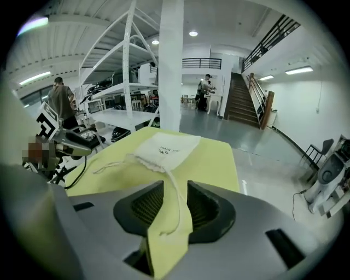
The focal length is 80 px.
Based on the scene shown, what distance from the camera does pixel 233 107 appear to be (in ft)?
8.39

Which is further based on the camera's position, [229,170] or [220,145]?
[220,145]

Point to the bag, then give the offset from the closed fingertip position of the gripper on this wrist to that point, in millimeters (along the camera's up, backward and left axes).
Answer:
[164,149], offset (17, -262, 43)

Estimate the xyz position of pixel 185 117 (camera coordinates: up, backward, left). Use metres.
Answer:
(0.773, -2.561, -0.324)

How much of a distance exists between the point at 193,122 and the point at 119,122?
1.74 m

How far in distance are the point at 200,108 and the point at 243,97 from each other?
2019 mm

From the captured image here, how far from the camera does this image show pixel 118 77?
0.71 metres

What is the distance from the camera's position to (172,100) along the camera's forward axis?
1.00 m

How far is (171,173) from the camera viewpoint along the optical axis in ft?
0.85

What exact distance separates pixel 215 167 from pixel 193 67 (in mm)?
6634

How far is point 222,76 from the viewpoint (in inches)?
97.13

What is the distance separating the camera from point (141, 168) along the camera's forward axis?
27.9 cm

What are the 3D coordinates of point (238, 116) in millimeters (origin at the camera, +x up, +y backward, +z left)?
(871, -2378, -2147)

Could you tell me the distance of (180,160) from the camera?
0.987ft

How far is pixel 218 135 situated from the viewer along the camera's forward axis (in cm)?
157.8

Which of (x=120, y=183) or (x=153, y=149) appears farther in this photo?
(x=153, y=149)

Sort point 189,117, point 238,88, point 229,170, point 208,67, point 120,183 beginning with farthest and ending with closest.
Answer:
1. point 208,67
2. point 238,88
3. point 189,117
4. point 229,170
5. point 120,183

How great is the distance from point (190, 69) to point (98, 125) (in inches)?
240.63
